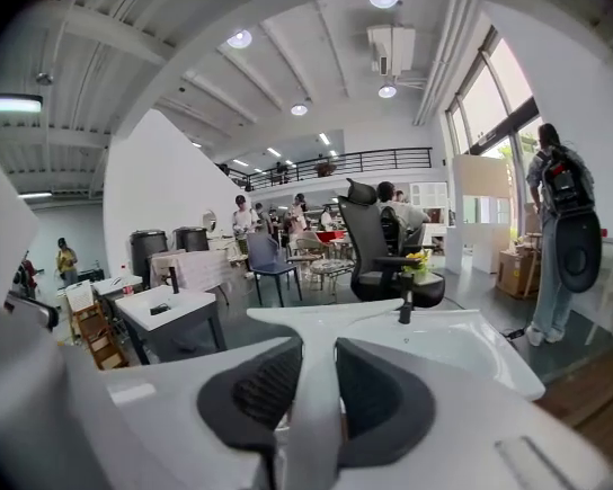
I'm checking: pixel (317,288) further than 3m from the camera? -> no
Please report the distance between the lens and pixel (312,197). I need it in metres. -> 6.81m
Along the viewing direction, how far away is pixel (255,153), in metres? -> 6.91m
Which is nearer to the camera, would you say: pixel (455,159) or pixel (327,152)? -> pixel (455,159)
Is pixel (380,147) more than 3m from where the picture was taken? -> yes
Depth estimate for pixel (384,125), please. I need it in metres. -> 5.23m
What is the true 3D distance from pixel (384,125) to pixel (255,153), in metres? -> 5.34m
